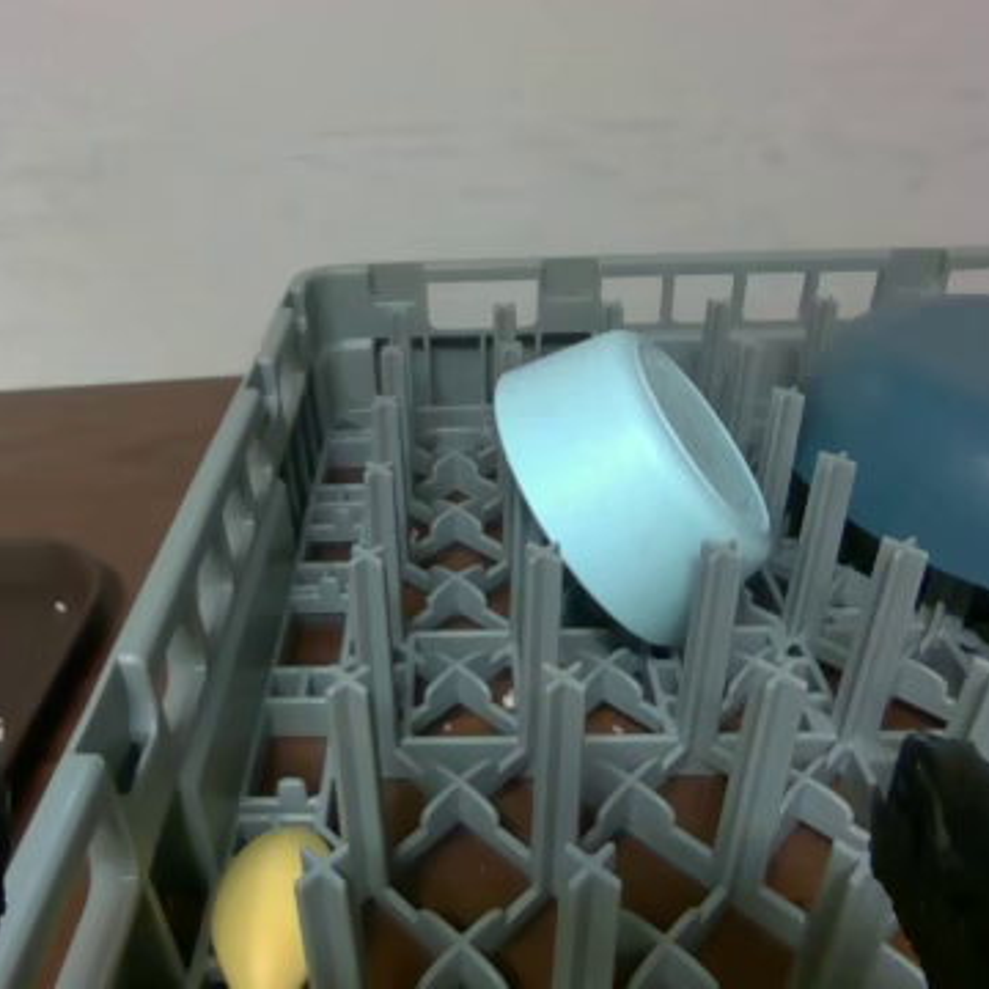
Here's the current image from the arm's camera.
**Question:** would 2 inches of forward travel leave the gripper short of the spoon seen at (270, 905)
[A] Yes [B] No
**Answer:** A

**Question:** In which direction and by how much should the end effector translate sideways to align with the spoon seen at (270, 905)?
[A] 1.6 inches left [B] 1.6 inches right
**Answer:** A

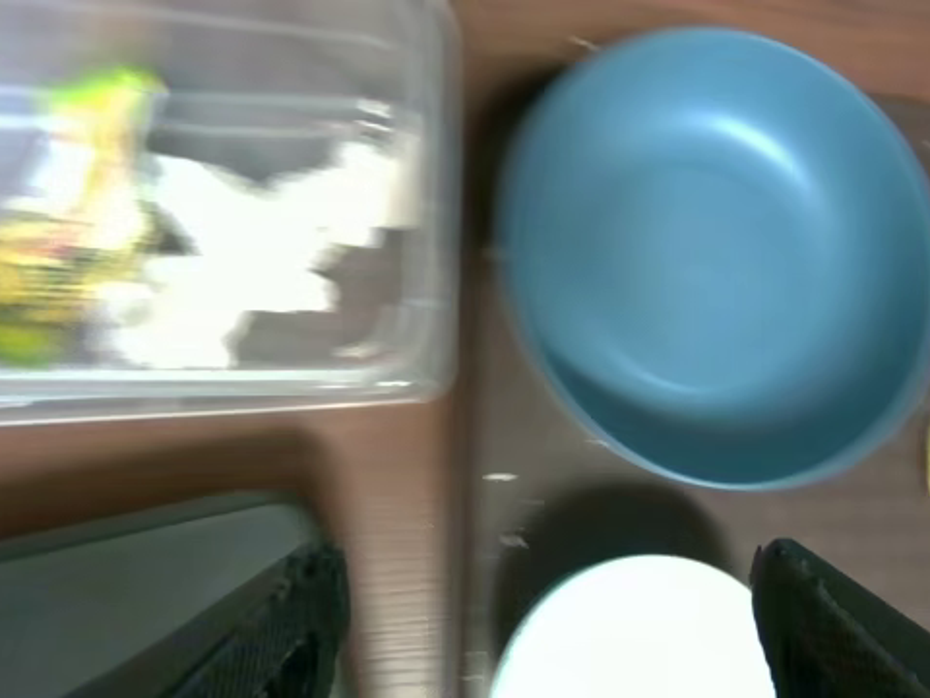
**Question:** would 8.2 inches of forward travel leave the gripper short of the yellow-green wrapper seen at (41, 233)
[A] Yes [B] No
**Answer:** B

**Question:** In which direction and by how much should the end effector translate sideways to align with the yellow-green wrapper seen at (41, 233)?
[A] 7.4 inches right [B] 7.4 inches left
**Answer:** B

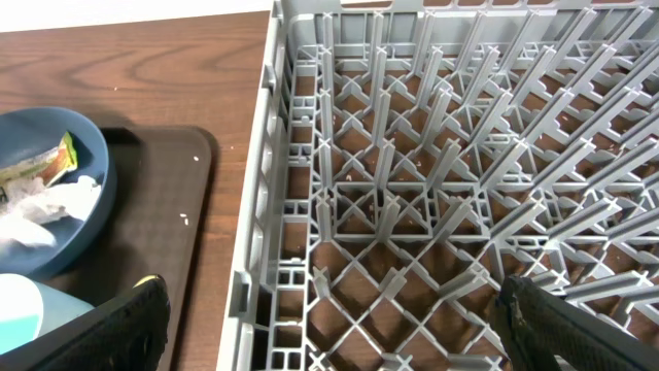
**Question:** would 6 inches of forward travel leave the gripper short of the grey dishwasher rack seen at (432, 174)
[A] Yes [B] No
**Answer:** A

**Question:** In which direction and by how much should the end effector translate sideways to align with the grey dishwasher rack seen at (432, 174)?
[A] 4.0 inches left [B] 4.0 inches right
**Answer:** B

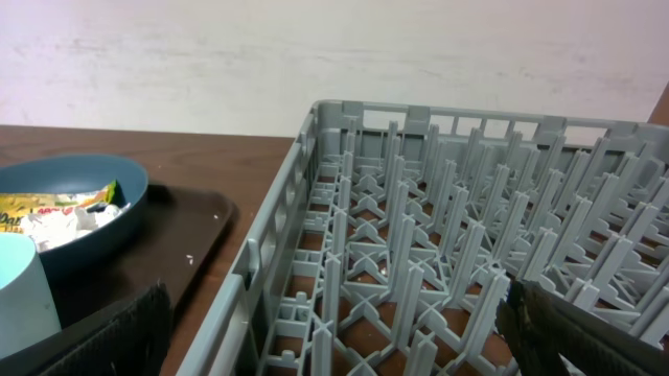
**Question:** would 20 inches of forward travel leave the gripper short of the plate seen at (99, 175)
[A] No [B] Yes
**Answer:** A

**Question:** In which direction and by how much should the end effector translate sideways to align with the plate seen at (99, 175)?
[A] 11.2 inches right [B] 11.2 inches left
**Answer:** B

